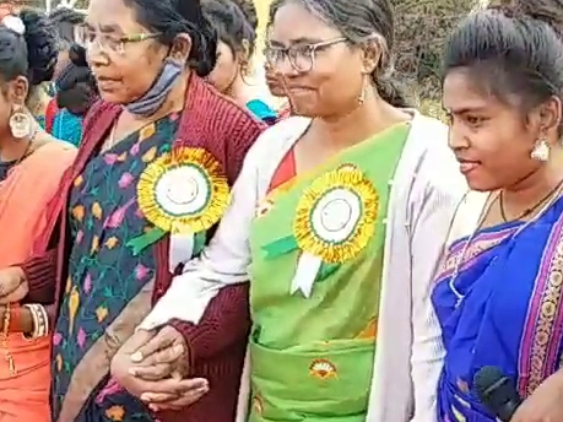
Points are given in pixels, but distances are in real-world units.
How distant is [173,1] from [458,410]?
3.62 ft

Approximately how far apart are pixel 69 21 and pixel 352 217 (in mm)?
2706

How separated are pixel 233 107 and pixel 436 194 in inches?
24.3

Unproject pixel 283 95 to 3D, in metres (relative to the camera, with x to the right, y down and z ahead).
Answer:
(0.01, -0.23, 2.36)

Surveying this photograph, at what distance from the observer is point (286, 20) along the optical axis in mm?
2279

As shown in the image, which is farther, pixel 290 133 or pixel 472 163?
pixel 290 133

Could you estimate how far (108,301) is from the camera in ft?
8.35

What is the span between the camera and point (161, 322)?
2347 millimetres

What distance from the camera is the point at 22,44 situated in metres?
3.05

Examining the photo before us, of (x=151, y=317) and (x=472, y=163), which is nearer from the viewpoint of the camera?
(x=472, y=163)

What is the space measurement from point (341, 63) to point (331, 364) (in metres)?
0.57

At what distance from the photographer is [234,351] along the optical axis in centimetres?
246

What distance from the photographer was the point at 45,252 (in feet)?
9.29

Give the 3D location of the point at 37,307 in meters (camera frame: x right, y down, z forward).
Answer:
(-0.56, 0.22, 2.81)

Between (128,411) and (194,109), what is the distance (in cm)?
65

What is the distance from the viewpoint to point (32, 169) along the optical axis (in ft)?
9.72

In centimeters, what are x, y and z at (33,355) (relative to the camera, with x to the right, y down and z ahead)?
(-58, 34, 286)

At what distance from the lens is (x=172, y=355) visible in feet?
7.52

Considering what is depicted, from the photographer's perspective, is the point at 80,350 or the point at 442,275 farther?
the point at 80,350

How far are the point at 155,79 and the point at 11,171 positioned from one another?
63cm

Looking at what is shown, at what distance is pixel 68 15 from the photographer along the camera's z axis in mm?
4661
